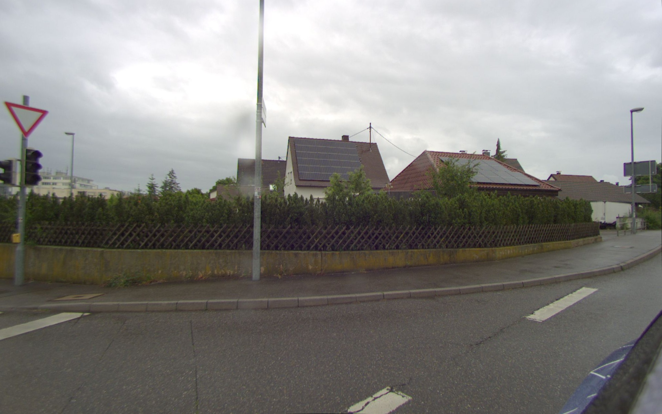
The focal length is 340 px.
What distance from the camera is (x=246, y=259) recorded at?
25.4 feet

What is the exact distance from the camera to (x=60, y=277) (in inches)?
319

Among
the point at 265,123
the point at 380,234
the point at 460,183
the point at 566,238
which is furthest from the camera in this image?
the point at 460,183

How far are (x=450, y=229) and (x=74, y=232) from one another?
30.5 ft

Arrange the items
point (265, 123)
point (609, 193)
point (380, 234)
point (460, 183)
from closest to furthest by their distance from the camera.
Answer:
point (265, 123), point (380, 234), point (460, 183), point (609, 193)

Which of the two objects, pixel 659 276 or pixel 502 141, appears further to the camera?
pixel 502 141

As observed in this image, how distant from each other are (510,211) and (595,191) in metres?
32.1

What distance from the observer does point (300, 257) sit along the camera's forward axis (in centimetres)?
773

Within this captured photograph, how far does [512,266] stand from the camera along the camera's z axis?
8207 millimetres

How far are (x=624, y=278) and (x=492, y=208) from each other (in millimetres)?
3244

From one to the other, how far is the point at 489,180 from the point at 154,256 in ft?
55.8

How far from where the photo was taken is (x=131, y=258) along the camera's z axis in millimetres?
7761

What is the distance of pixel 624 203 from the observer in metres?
30.5

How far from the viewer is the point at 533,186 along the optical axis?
19.1 metres

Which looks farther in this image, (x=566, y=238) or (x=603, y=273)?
(x=566, y=238)

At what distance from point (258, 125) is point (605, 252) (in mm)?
11179

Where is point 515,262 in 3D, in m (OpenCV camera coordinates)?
(4.89, 1.48, 8.87)

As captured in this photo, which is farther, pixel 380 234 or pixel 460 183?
pixel 460 183

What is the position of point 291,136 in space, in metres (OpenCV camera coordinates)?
(-3.43, -6.28, 33.65)

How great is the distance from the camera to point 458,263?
28.6 feet

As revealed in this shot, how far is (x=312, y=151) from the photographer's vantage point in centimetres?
3292

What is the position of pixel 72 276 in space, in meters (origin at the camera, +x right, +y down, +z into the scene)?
(-5.95, 1.65, 8.01)

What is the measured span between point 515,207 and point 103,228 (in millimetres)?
11418
